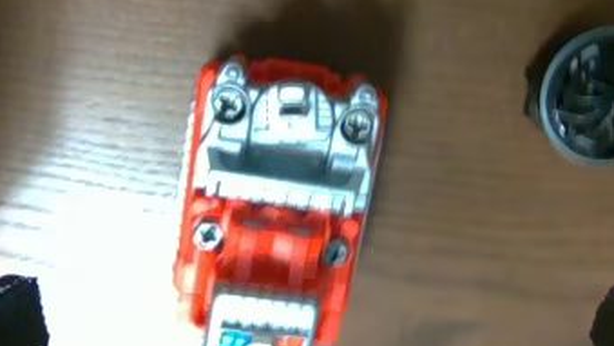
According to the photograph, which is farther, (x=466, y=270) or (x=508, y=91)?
(x=466, y=270)

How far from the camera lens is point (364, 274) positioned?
0.256 metres

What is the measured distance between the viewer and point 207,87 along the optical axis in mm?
188

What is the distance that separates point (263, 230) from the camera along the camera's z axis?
177 millimetres

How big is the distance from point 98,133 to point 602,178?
8.21 inches

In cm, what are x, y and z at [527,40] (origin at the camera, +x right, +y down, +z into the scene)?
(8.8, -5.3, 22.8)

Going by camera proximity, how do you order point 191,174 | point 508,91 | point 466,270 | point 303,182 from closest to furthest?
point 303,182, point 191,174, point 508,91, point 466,270

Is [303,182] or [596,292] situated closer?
[303,182]

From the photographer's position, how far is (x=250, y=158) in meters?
0.178

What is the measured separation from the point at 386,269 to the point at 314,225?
0.086 m

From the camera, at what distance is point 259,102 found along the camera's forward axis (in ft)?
0.574

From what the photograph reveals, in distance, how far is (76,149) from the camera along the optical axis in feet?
0.775

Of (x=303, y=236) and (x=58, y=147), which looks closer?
(x=303, y=236)

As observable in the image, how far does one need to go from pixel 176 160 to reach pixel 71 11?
7.0 centimetres

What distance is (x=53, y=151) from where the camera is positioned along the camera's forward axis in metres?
0.236

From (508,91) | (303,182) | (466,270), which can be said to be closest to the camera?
(303,182)

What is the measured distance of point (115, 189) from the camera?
0.242m

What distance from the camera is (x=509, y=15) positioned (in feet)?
0.738

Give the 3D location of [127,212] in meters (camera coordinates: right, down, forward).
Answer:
(-0.074, 0.016, 0.245)

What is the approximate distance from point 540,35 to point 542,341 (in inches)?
5.38

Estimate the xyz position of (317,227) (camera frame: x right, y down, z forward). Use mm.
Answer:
(3, 16, 180)

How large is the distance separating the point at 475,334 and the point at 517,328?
1.9 cm

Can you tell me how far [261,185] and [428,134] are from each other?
91 mm
